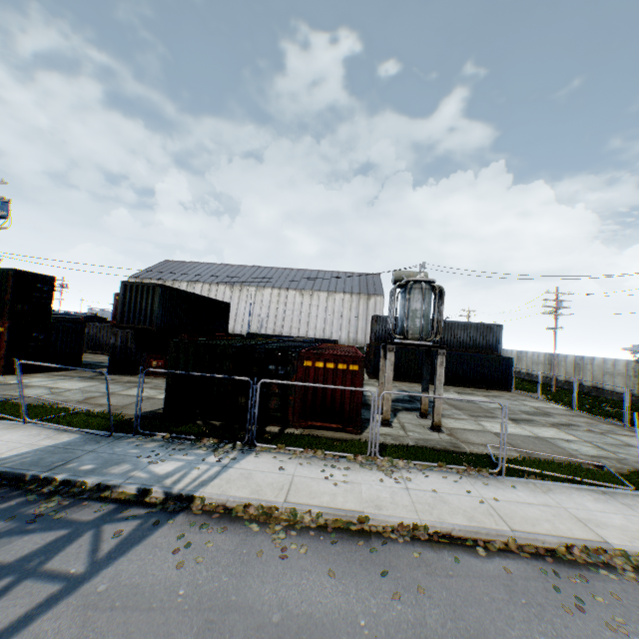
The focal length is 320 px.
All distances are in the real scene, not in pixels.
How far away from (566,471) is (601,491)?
1.17m

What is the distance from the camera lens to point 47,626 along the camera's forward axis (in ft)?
13.2

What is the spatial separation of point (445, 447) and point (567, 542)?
16.9 ft

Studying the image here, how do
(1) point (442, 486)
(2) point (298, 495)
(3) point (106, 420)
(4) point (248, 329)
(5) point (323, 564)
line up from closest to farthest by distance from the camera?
(5) point (323, 564) < (2) point (298, 495) < (1) point (442, 486) < (3) point (106, 420) < (4) point (248, 329)

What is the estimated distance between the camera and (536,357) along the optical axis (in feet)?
128

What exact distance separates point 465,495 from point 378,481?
2.15m

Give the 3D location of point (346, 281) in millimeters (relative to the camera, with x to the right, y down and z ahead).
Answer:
(5398, -7557, 62812)

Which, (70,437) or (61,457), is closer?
(61,457)

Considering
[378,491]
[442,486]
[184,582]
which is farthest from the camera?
[442,486]

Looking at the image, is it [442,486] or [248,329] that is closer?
[442,486]

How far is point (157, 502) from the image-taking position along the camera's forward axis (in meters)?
6.96

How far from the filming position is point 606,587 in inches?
217

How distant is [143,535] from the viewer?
19.2ft

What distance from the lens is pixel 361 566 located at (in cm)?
553

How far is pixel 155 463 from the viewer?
8.23 meters

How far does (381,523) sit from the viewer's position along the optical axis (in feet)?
22.1

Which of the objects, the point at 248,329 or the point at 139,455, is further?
the point at 248,329

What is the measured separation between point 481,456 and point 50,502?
1216 centimetres

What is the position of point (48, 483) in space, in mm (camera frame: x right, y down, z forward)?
(-6191, 3751, 7297)

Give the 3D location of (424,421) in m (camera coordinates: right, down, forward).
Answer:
(4.96, 4.82, 15.05)

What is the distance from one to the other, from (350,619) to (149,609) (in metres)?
2.79

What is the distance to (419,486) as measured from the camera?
8297 millimetres

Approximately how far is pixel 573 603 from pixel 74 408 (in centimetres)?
1546
